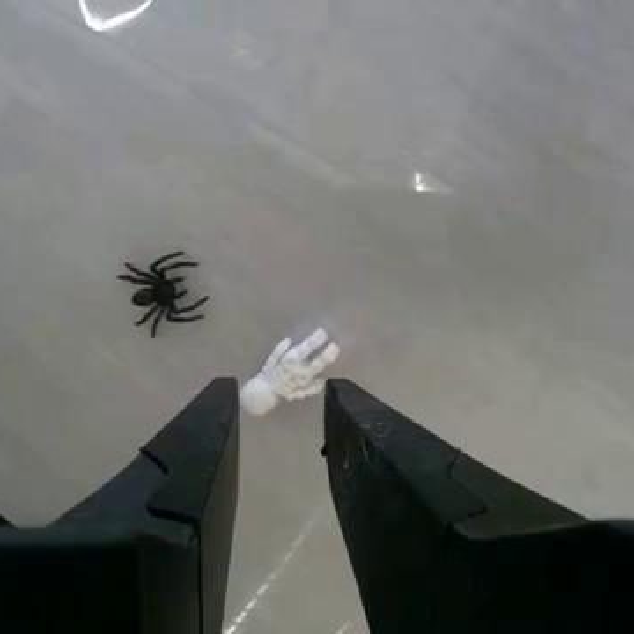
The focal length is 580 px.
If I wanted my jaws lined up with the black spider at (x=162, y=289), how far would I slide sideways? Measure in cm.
3.7 centimeters left or so.
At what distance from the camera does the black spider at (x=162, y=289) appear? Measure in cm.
Roughly 19.4 centimeters.
